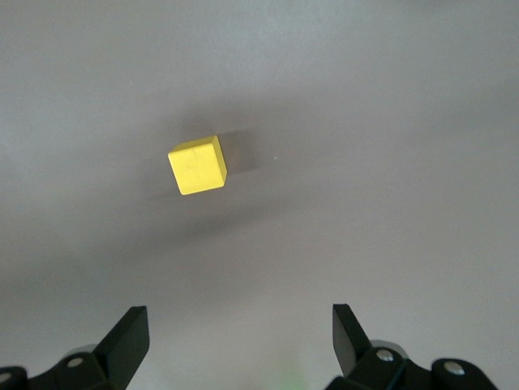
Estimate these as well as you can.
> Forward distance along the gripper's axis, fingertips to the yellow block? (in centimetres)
18.2 cm.
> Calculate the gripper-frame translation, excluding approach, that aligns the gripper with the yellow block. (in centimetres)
Left 5.6 cm, up 7.6 cm.
